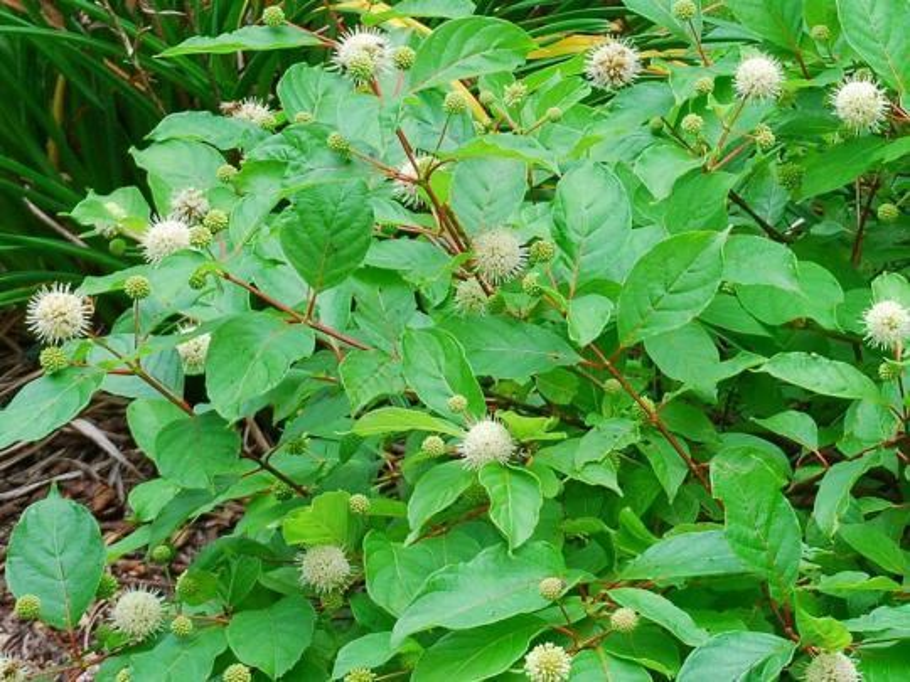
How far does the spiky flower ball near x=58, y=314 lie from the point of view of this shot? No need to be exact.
approx. 121 centimeters
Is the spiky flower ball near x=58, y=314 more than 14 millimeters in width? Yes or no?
yes
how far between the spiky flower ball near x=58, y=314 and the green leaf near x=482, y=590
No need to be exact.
approx. 30 centimeters
